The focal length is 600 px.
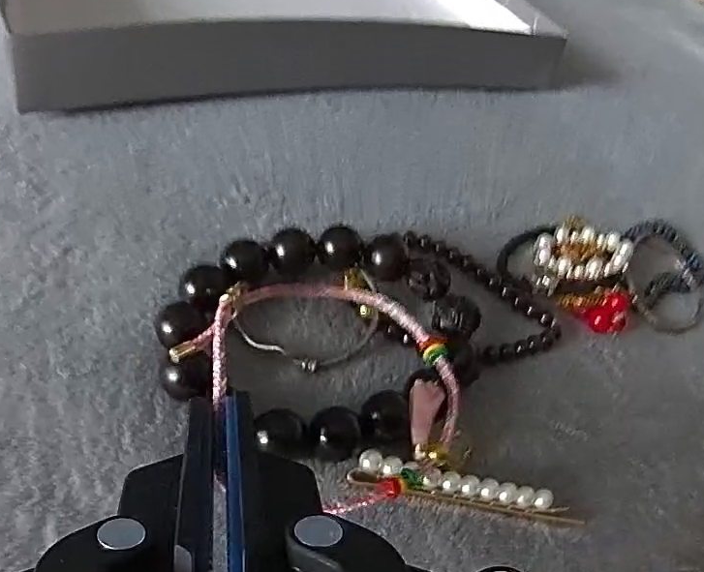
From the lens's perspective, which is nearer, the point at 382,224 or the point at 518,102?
the point at 382,224

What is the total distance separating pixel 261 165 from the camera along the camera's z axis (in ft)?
0.72

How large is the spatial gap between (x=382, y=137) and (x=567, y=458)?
0.15 m

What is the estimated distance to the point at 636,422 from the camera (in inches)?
7.22

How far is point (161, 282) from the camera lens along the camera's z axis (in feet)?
0.57

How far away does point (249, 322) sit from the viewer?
17.2 centimetres

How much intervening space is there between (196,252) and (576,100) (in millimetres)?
267

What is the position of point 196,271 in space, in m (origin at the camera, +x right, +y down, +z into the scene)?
(-0.044, -0.004, 0.166)

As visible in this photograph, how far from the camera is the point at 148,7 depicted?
0.29 meters

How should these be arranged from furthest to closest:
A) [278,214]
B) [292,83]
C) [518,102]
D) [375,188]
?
[518,102] → [292,83] → [375,188] → [278,214]

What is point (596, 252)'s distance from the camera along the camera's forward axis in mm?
222

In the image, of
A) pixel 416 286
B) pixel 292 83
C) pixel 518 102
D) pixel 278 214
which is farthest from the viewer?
pixel 518 102

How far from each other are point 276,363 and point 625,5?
625 mm

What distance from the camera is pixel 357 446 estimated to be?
0.15 meters

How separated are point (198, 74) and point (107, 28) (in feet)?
0.14

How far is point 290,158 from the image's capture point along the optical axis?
0.744 feet

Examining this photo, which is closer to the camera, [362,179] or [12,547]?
[12,547]

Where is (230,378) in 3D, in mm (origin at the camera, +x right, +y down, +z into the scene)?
(-32, 25, 158)

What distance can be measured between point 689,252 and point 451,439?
18.5 centimetres

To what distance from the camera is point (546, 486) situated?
15.9 cm

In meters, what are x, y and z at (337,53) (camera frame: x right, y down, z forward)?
(-0.003, -0.101, 0.248)

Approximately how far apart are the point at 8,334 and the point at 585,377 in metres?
0.18

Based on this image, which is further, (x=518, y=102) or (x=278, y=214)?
(x=518, y=102)
